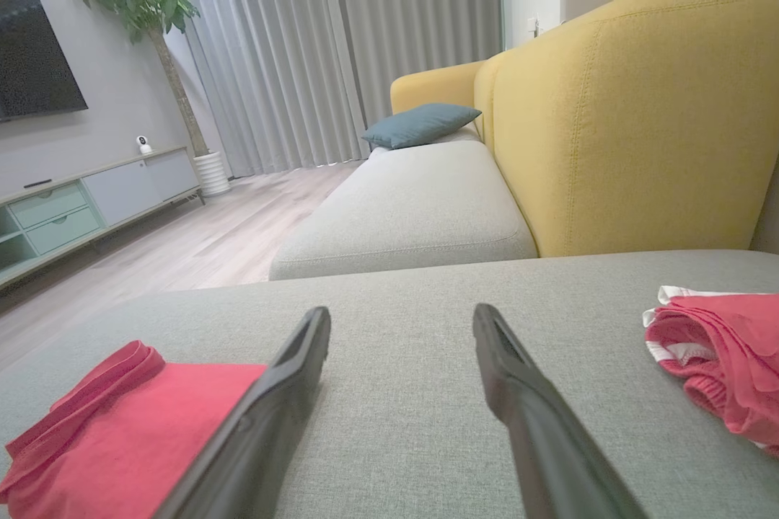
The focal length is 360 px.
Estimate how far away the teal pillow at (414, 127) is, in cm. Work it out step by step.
Real span ~ 50.8 cm
Endpoints: (372, 142), (471, 107)
Apparent span = sqrt((471 - 372)**2 + (142 - 107)**2) = 105 px
Distance = focal length * real span / apparent span = 360 * 50.8 / 105 = 174.2 cm
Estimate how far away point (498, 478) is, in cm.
22.6
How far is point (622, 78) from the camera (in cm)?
45.3
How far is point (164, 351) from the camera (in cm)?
42.1
